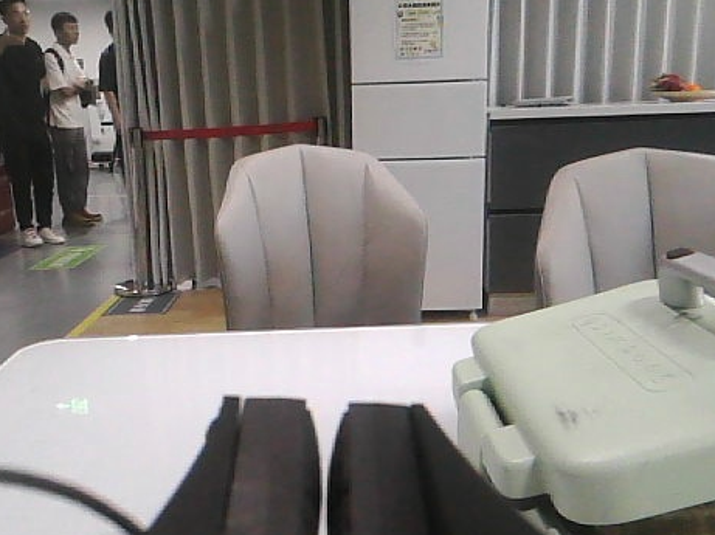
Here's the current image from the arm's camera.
Between the spot at pixel 228,315 and the spot at pixel 439,45, which is at greater depth?
=> spot at pixel 439,45
Out of the spot at pixel 351,207 and the spot at pixel 84,346, which is closer in?
=> spot at pixel 84,346
Estimate how far from the lens the spot at pixel 694,200 is. Report lengths in feet.
=> 4.6
Could you tell me how far apart the spot at pixel 439,45 and the spot at pixel 228,315 really are, in feet?
=> 6.4
What's the depth to the spot at pixel 593,323, in feet?
=> 1.8
At what distance from the camera does the spot at pixel 0,528 appear, in feet?
=> 1.7
